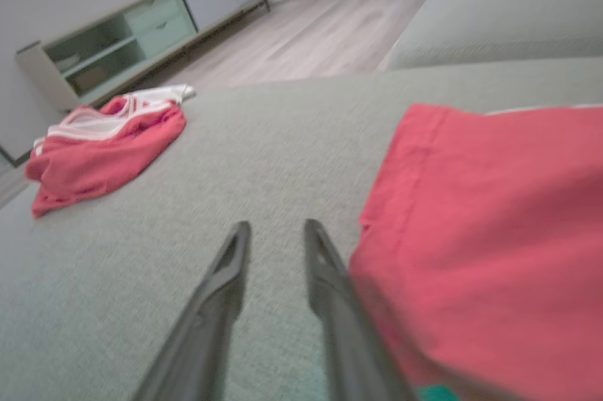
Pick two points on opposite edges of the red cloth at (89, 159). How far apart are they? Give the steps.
True size ≈ 17.1 cm
Edge pixels: (32, 179), (183, 127)
Apparent size = √((183 - 32)² + (179 - 127)²) = 160 px
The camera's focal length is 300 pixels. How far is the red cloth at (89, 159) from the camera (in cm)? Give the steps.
Depth = focal length · true size / apparent size = 300 · 17.1 / 160 = 32.1 cm
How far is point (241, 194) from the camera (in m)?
0.226
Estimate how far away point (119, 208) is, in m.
0.278
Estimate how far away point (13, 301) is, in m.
0.249
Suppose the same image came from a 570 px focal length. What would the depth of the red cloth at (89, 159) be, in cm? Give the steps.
Depth = focal length · true size / apparent size = 570 · 17.1 / 160 = 60.9 cm
